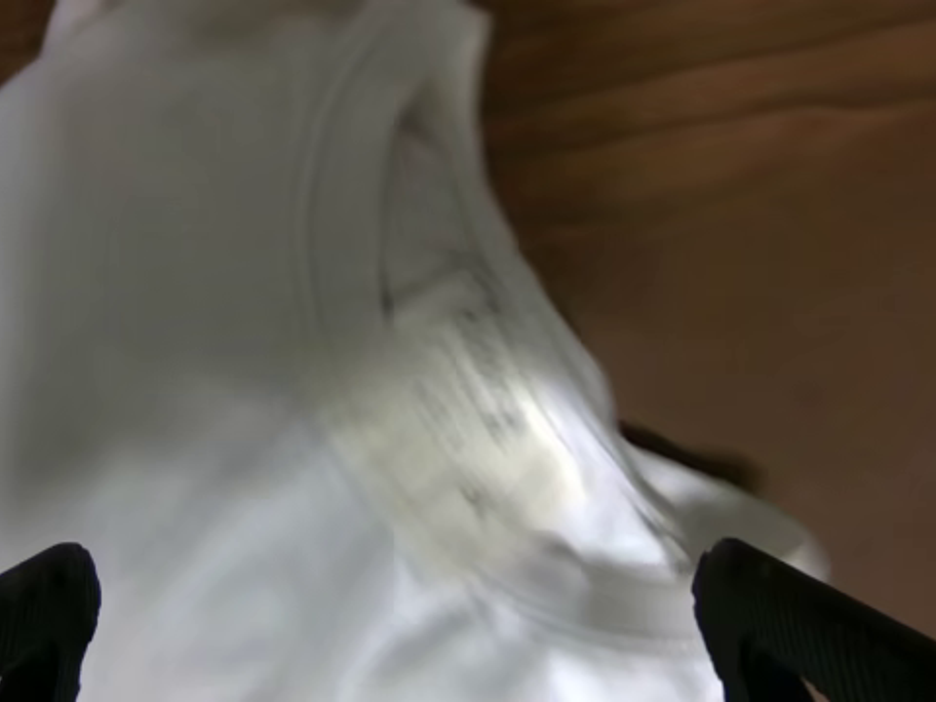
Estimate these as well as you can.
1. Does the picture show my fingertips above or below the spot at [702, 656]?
above
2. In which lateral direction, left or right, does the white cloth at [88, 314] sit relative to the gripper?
left
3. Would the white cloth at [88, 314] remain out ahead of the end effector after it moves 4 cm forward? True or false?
true
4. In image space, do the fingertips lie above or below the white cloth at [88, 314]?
below
